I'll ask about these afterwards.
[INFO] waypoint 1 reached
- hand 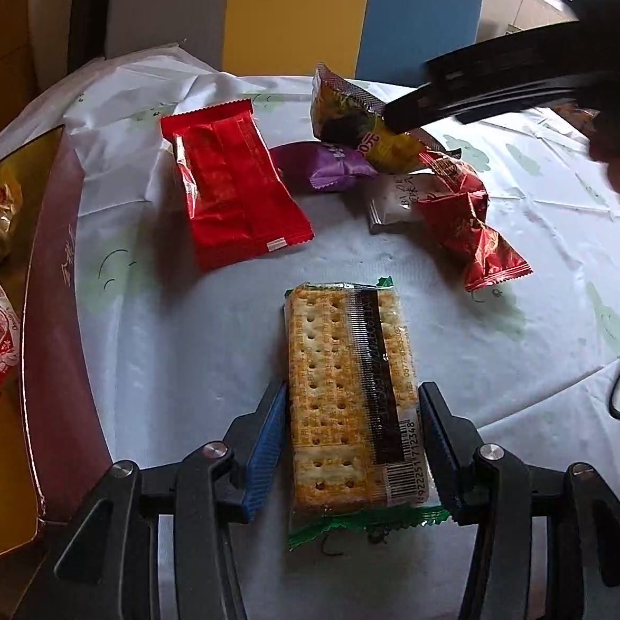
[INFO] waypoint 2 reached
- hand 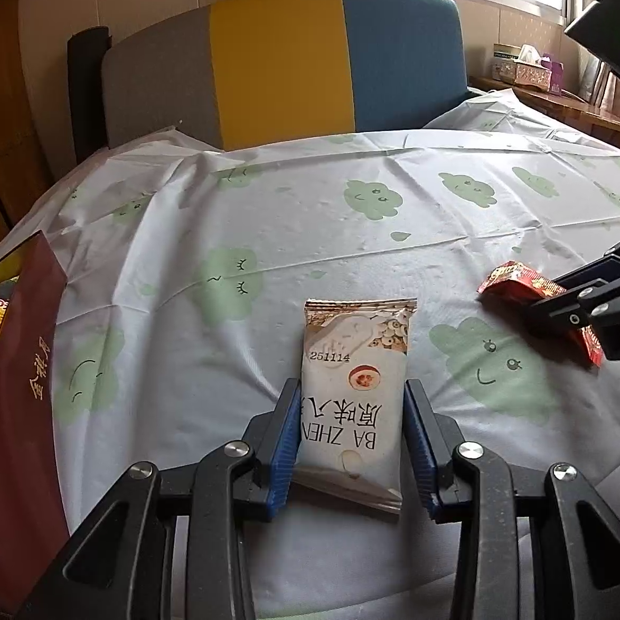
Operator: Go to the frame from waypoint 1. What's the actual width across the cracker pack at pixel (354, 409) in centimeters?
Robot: 4.4 cm.
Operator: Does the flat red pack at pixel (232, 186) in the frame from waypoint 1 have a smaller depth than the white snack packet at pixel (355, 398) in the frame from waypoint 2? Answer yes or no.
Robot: No.
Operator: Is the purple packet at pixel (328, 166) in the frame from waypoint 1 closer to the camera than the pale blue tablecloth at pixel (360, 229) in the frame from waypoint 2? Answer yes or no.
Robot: Yes.
